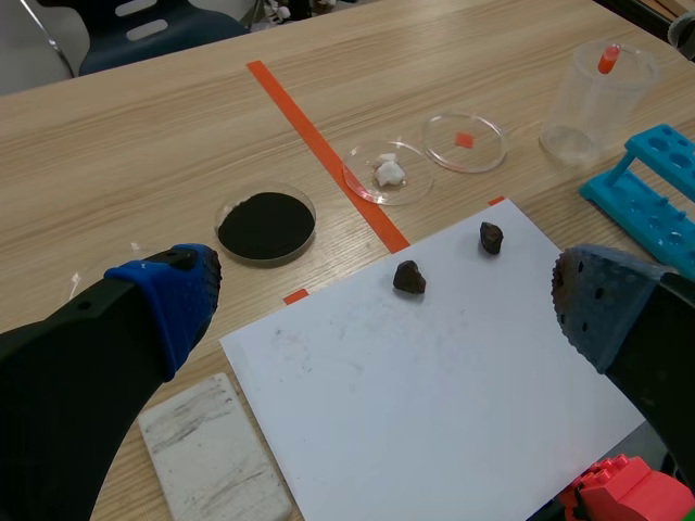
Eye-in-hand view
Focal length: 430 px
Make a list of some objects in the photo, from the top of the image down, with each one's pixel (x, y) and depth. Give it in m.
- dark blue chair: [189, 26]; 1.085 m
- clear plastic cup: [591, 107]; 0.395 m
- orange square piece: [465, 140]; 0.463 m
- petri dish: [459, 142]; 0.460 m
- white cotton piece: [384, 157]; 0.440 m
- petri dish: [359, 165]; 0.433 m
- white cotton piece: [389, 173]; 0.411 m
- black powder: [265, 226]; 0.380 m
- blue test tube rack: [665, 230]; 0.385 m
- dark brown rock: [491, 236]; 0.370 m
- dark brown rock: [407, 278]; 0.342 m
- petri dish: [84, 278]; 0.345 m
- white paper sheet: [439, 379]; 0.313 m
- white marble tile: [210, 462]; 0.263 m
- red toy block: [619, 488]; 0.239 m

